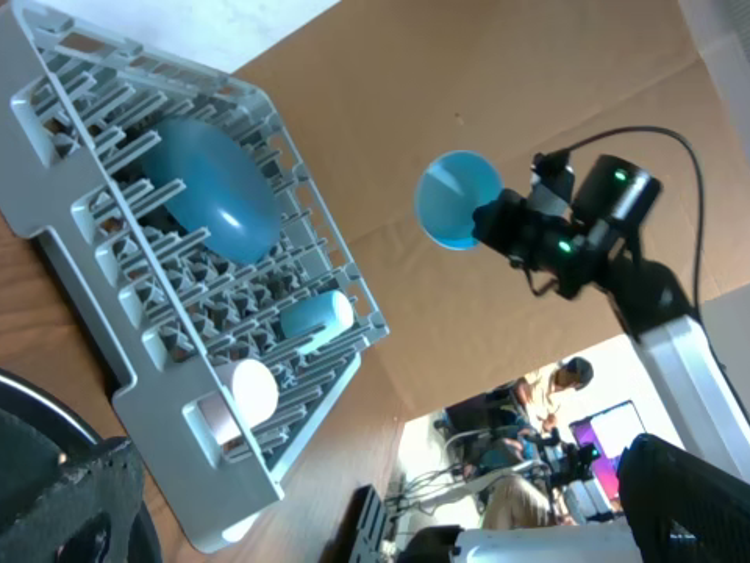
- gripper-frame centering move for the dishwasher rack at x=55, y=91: 252 millimetres to the left / 34 millimetres up.
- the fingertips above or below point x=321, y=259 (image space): Below.
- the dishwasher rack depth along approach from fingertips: 340 millimetres.
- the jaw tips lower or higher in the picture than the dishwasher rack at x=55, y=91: Lower.
